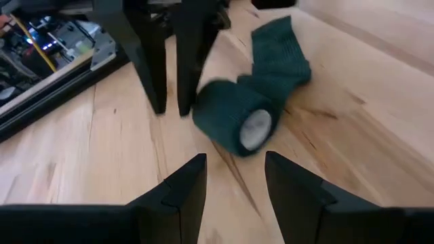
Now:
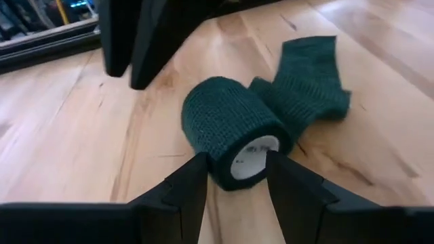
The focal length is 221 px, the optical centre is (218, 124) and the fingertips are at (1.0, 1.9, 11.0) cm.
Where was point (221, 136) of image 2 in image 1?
[225, 123]
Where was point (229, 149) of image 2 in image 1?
[234, 130]
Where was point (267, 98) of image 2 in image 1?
[252, 84]
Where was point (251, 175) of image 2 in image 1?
[257, 143]
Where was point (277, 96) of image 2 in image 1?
[258, 79]
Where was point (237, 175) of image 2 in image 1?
[246, 145]
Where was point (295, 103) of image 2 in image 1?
[273, 81]
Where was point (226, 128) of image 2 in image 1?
[227, 117]
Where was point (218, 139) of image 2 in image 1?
[224, 126]
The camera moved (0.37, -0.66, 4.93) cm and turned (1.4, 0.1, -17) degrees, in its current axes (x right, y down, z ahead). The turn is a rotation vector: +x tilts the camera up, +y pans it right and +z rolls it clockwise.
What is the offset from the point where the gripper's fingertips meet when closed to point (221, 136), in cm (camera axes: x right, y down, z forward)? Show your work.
Match in image 1: (225, 123)
Lens distortion: small, but there's too little parallax to triangulate reliably
Depth ~ 11.0 cm
Right of the camera = (x - centre x) * depth / focal length = (221 - 218) * 11.0 / 221 = 0.1 cm
Down from the camera = (y - centre y) * depth / focal length = (136 - 124) * 11.0 / 221 = 0.6 cm
Offset = (right, down, depth) - fingertips = (0.1, 0.6, 11.0) - (1.0, 1.9, 11.0) = (-0.9, -1.3, 0.0) cm
Is that point where the fingertips would close? maybe
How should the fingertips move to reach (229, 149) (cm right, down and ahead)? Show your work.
Match in image 1: (234, 130)
Lens distortion: small
Corrected for the turn = (234, 130) rotated by (-1.4, -0.1, 17) degrees = (230, 140)
Parallax in y = 140 - 149 = -9 px, too small to triangulate
Depth ~ 10.6 cm
Right of the camera = (x - centre x) * depth / focal length = (229 - 218) * 10.6 / 221 = 0.5 cm
Down from the camera = (y - centre y) * depth / focal length = (149 - 124) * 10.6 / 221 = 1.2 cm
Offset = (right, down, depth) - fingertips = (0.5, 1.2, 10.6) - (1.0, 1.9, 11.0) = (-0.5, -0.7, -0.4) cm
Is that point where the fingertips would close? yes
